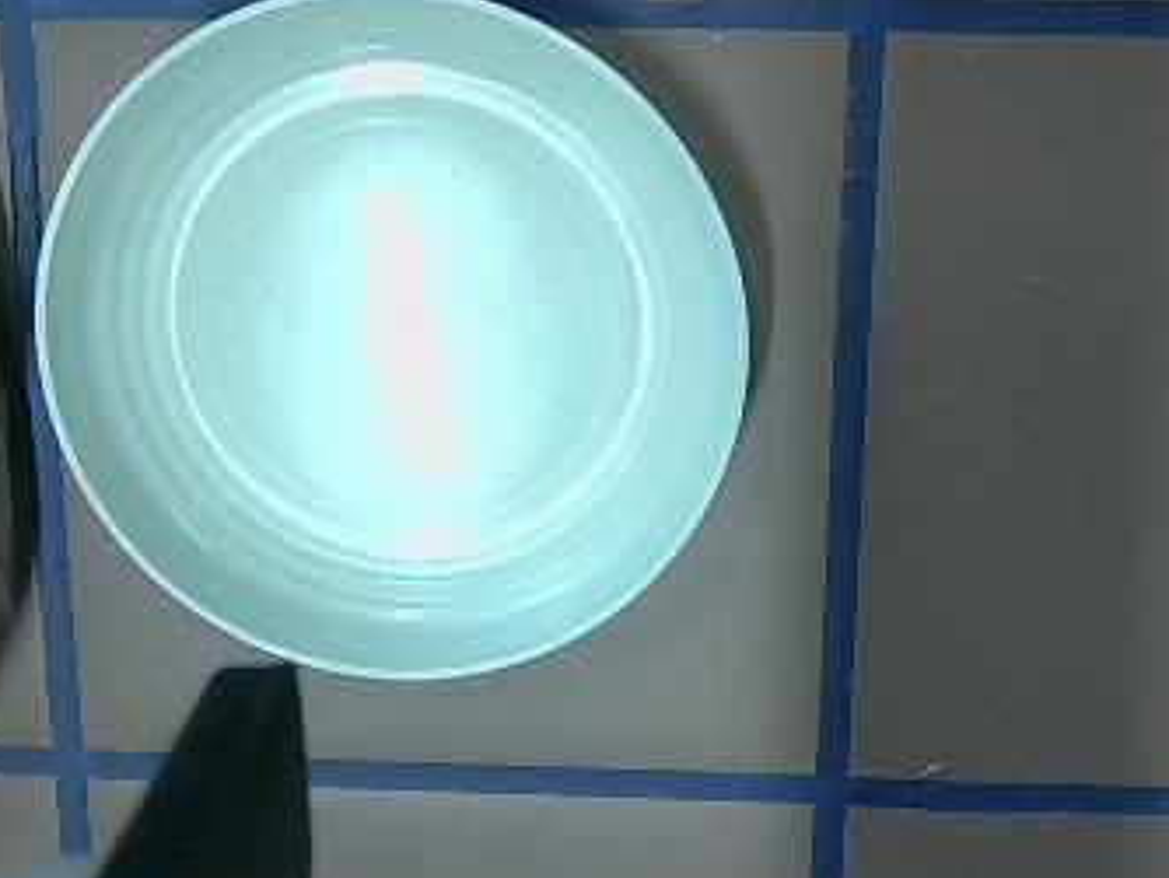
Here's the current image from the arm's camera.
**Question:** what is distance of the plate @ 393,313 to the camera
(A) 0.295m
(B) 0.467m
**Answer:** (B) 0.467m

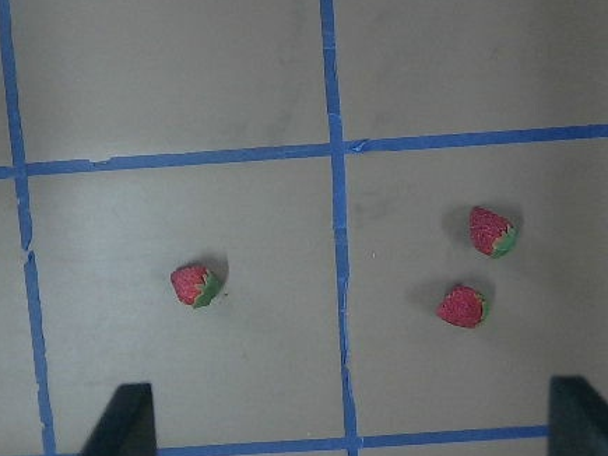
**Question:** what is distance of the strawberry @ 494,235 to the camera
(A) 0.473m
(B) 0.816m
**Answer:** (A) 0.473m

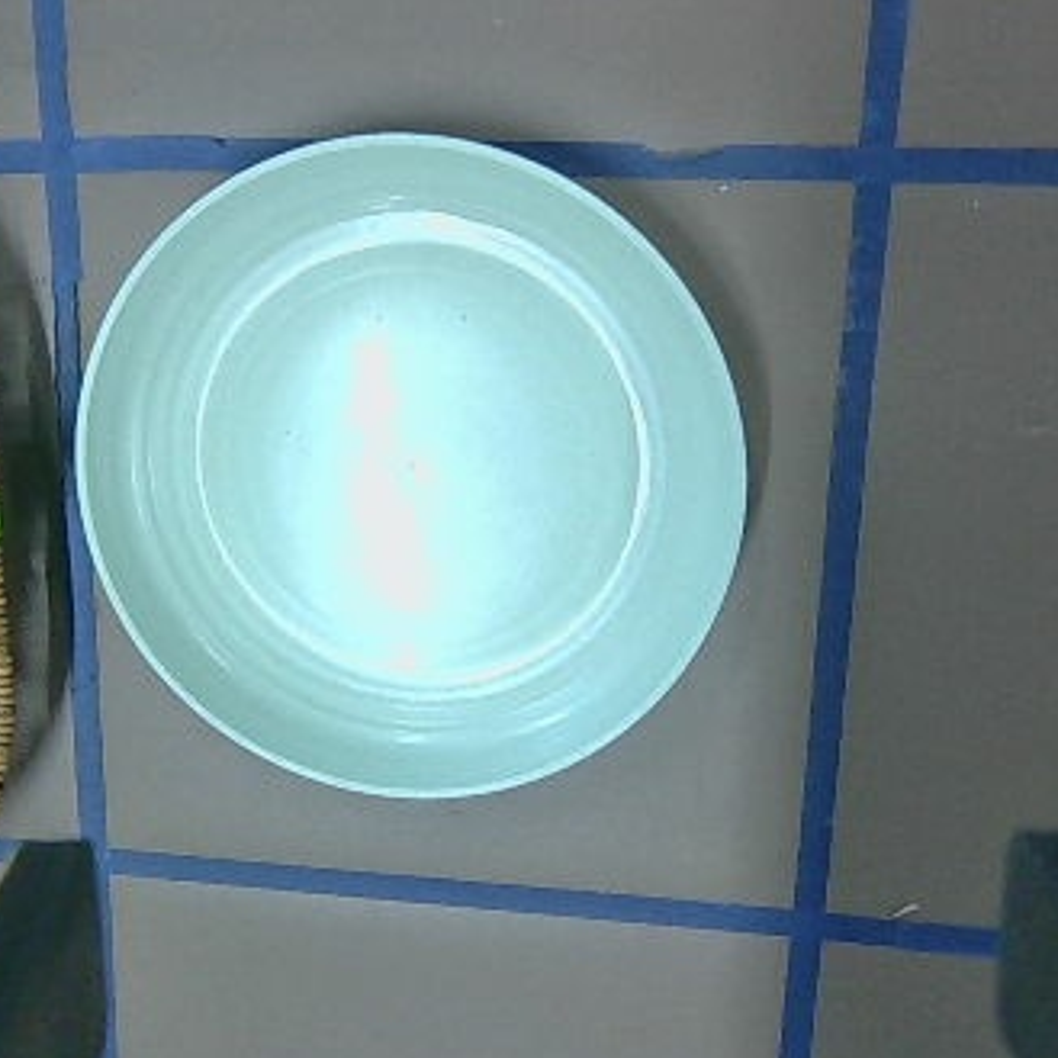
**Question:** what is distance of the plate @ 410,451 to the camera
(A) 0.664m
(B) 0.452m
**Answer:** (B) 0.452m

